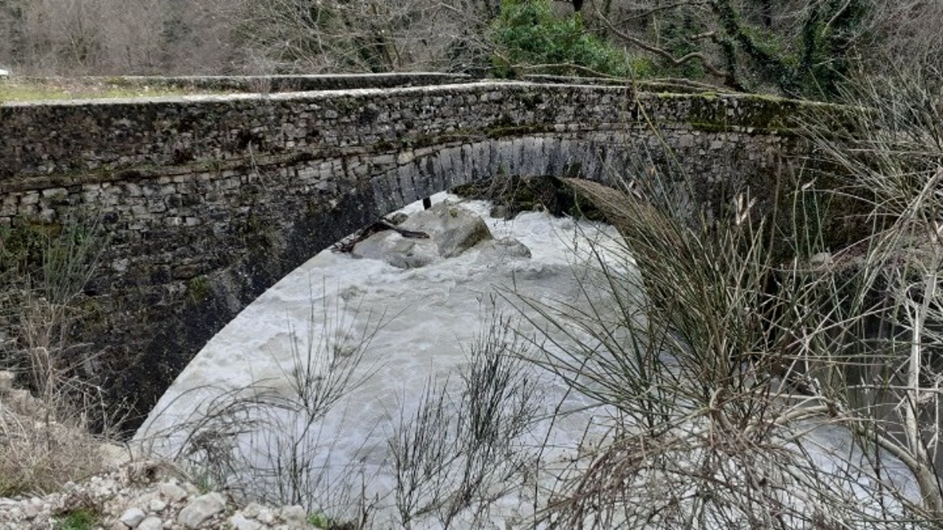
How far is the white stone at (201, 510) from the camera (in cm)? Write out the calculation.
Edge pixels: (178, 524), (221, 495)
True span ≈ 24.3 cm
Apparent span = √((221 − 178)² + (524 − 495)²) = 52 px
Focal length ≈ 750 px
Depth = focal length × true span / apparent span = 750 × 24.3 / 52 = 350.5 cm
